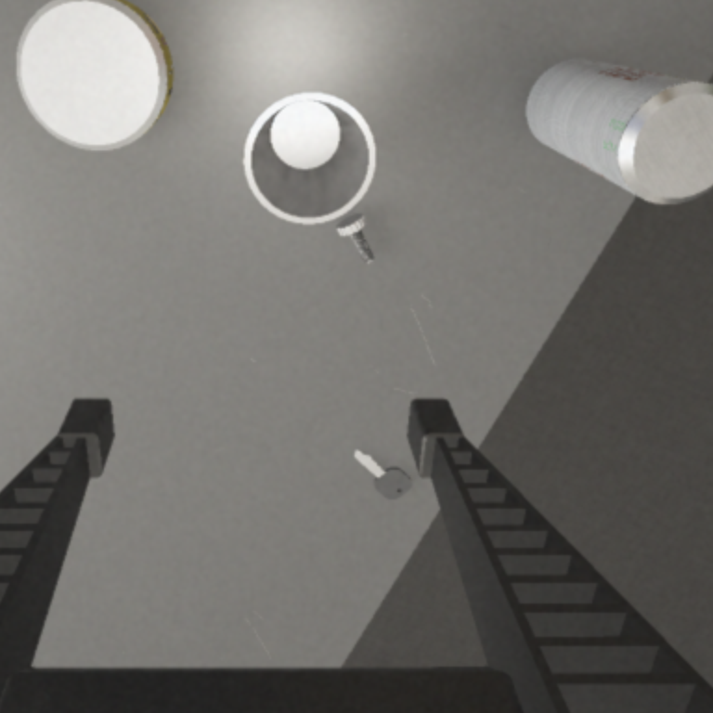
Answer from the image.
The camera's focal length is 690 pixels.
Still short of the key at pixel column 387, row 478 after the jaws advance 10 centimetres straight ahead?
yes

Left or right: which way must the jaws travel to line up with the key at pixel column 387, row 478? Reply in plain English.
To grasp the key at pixel column 387, row 478, the jaws have to slide right.

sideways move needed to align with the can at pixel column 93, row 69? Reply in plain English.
The left-right offset of the can at pixel column 93, row 69 with respect to the end effector is 9.4 centimetres left.

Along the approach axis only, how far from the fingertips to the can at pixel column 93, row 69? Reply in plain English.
The fingertips would draw even with the can at pixel column 93, row 69 after a forward move of 27.3 centimetres.

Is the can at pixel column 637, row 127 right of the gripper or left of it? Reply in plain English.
For alignment with the can at pixel column 637, row 127, the direction of travel is right.

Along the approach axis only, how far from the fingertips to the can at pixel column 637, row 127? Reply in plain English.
The approach-axis offset between the TCP and the can at pixel column 637, row 127 is 16.9 centimetres.

